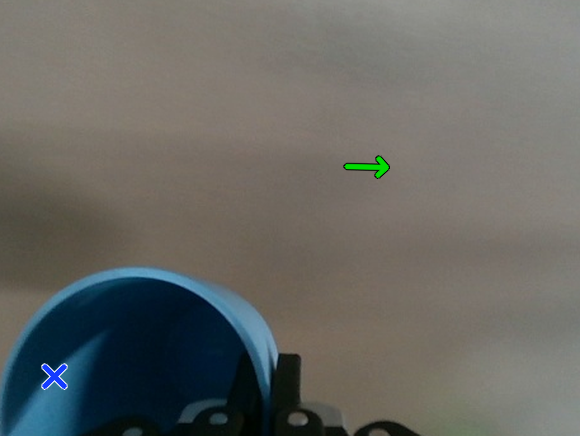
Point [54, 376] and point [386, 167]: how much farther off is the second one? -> From the viewpoint, point [386, 167] is farther than point [54, 376] by approximately 0.214 m.
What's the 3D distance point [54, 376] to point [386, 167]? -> From point [54, 376] to point [386, 167] it is 0.275 m.
